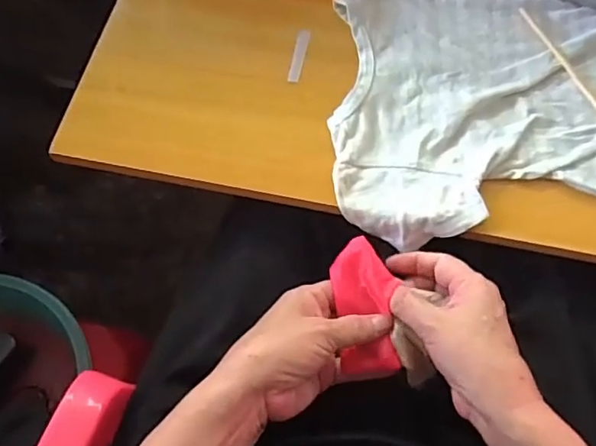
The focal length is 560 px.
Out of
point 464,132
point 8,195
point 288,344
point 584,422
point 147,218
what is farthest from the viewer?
point 147,218

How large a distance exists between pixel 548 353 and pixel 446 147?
181mm

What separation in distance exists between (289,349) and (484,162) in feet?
0.728

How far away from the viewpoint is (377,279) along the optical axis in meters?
0.406

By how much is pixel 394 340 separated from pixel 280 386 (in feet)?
0.301

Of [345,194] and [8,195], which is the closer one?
[345,194]

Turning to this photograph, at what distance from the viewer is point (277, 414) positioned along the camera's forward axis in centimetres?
36.7

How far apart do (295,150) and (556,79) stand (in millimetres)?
241

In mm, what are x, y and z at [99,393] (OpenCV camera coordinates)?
(-142, 122, 401)

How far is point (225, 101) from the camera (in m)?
0.490

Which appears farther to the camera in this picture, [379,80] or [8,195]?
[8,195]

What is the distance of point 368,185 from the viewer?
45.0 cm

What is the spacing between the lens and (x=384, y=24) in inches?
20.42

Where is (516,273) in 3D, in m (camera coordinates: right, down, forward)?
(0.174, 0.040, 0.446)

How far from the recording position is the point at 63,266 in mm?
939

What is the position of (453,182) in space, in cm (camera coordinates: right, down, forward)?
(12.4, -3.3, 44.6)

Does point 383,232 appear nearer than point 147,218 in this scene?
Yes

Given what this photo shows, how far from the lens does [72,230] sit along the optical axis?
0.958 meters

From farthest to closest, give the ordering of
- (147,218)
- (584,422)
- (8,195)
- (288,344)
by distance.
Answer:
(147,218), (8,195), (584,422), (288,344)

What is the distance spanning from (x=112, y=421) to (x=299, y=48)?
35.0 centimetres

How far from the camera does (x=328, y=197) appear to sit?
0.445 m

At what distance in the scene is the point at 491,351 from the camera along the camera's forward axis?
1.148ft

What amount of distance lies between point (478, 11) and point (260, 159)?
0.843 ft
